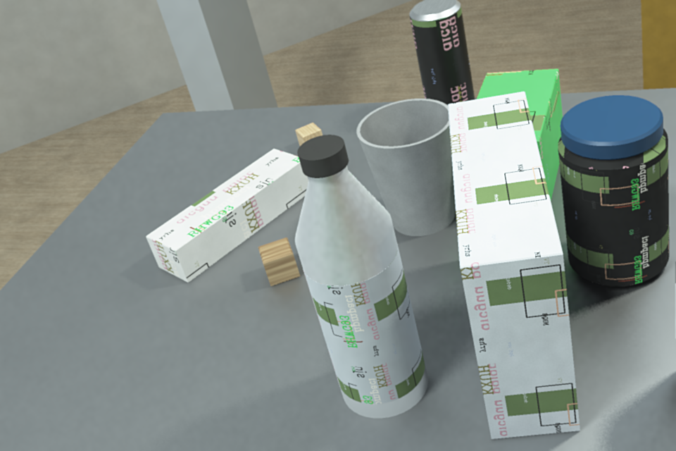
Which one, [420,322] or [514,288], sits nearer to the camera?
[514,288]

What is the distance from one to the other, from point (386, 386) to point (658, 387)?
0.610 feet

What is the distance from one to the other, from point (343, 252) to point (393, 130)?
0.288 metres

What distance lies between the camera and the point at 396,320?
1.920 ft

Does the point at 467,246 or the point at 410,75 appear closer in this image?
the point at 467,246

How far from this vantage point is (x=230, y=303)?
0.778m

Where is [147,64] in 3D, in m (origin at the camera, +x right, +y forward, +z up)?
(-0.745, 3.389, 0.630)

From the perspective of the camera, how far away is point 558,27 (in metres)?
3.148

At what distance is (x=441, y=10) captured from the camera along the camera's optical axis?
87.0 centimetres

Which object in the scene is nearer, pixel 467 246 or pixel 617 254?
pixel 467 246

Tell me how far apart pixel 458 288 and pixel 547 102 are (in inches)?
7.64

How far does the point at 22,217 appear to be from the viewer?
2.875 metres

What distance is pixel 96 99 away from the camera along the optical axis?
3.380 meters

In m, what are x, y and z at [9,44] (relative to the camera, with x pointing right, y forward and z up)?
(-1.201, 3.166, 0.660)

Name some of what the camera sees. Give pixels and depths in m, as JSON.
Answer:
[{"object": "jar", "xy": [615, 189], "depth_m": 0.624}, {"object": "box", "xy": [512, 269], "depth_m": 0.503}]

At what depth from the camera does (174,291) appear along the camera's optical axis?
81.2 cm

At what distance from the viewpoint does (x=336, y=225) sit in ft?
1.776

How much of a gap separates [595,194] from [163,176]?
0.540 meters
